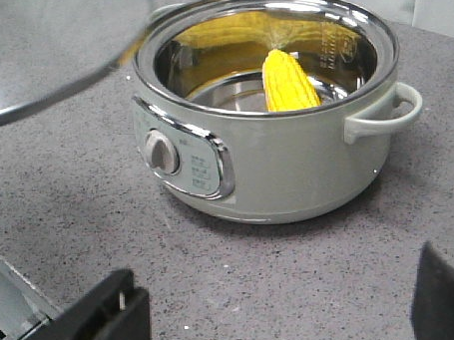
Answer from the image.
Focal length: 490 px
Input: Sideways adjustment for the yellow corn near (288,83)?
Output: Something like 14 mm right.
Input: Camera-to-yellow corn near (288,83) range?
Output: Roughly 463 mm from the viewpoint.
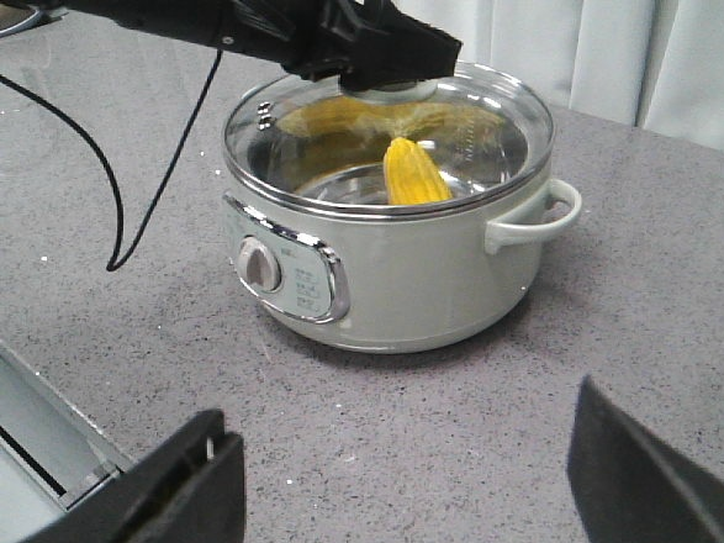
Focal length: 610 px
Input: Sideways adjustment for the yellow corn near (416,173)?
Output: Something like 14 mm right.
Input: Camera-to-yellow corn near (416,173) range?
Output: Roughly 470 mm from the viewpoint.
